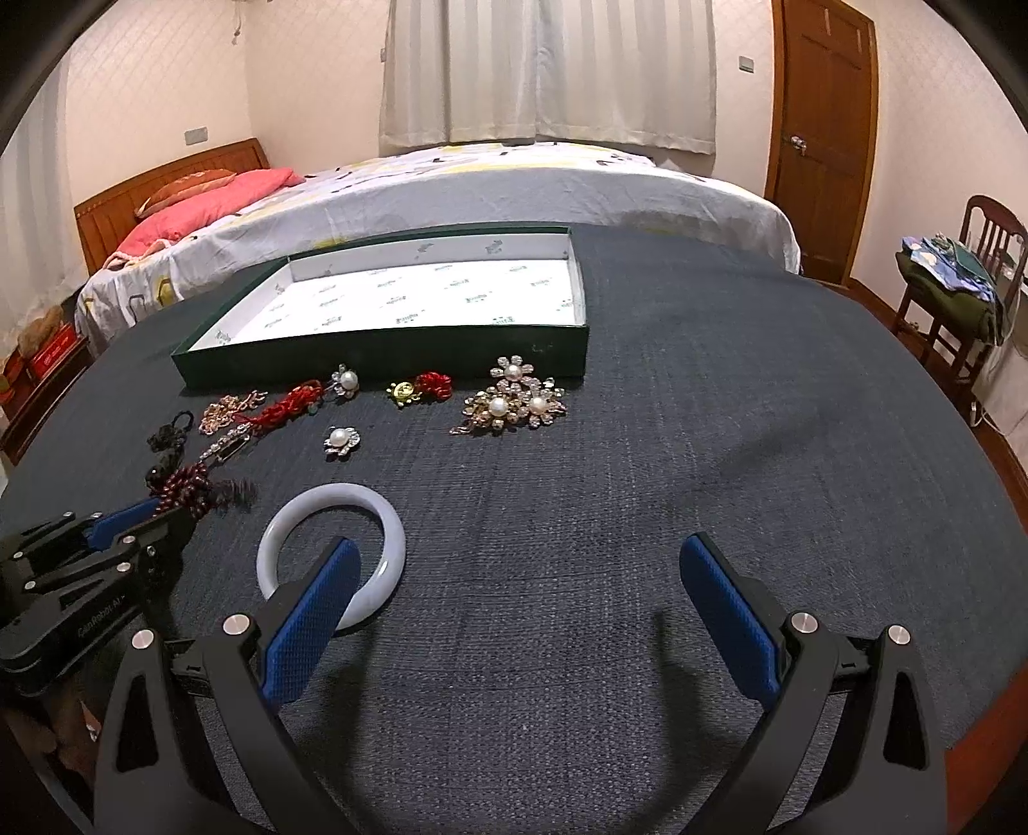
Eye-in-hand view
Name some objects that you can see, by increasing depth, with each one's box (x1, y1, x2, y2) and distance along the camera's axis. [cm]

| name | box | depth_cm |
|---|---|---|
| bed | [0, 225, 1028, 835] | 11.7 |
| white bangle bracelet | [256, 483, 405, 629] | 12.9 |
| pearl flower brooch | [324, 426, 360, 461] | 18.9 |
| pearl flower brooch | [450, 355, 567, 435] | 19.8 |
| red braided bracelet | [233, 380, 324, 436] | 21.0 |
| red braided bracelet | [414, 371, 452, 401] | 21.5 |
| pearl flower brooch | [325, 364, 359, 400] | 21.8 |
| green rectangular box lid | [172, 224, 589, 391] | 22.2 |
| bed | [76, 142, 799, 353] | 52.9 |

